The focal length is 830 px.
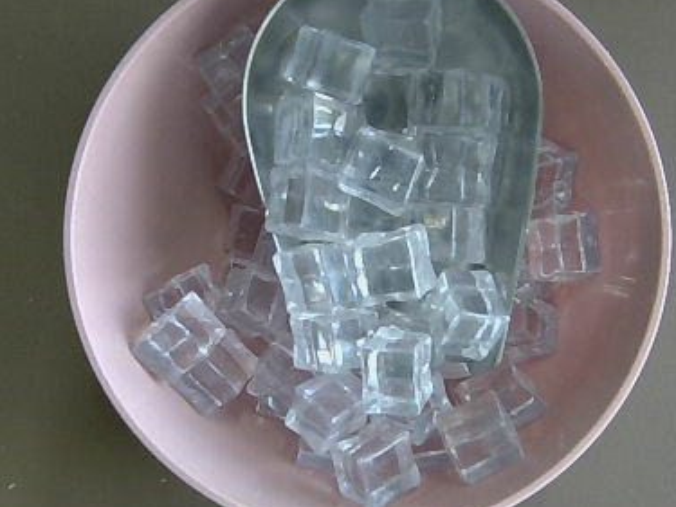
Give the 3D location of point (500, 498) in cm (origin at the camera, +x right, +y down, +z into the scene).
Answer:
(5.4, 8.1, 27.2)

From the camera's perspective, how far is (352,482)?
0.958 feet

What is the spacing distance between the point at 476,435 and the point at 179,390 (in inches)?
4.33

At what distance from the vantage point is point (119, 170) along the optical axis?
0.298 meters

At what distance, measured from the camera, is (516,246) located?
282mm

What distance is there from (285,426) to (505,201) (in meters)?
0.124

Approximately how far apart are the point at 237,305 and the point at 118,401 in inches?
2.46

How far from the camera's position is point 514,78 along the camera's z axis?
27.6 centimetres

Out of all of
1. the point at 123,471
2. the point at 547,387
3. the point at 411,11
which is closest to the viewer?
the point at 411,11

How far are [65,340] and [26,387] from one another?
0.028 m

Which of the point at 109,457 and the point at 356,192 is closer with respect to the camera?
the point at 356,192

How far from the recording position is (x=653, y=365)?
0.365m

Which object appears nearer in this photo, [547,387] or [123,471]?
[547,387]

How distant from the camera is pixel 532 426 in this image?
296mm

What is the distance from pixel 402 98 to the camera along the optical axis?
28.8cm

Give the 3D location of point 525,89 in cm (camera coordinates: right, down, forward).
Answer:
(6.1, -5.3, 27.5)

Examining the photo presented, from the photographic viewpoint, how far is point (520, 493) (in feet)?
0.884

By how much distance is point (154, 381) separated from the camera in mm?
301

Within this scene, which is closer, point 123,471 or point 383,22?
point 383,22

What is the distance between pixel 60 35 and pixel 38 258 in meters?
0.101

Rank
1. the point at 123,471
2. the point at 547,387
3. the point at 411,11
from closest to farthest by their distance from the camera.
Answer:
the point at 411,11
the point at 547,387
the point at 123,471

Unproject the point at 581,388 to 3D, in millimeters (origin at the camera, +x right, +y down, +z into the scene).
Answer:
(87, 48, 294)

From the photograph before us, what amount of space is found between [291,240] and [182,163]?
0.069 m
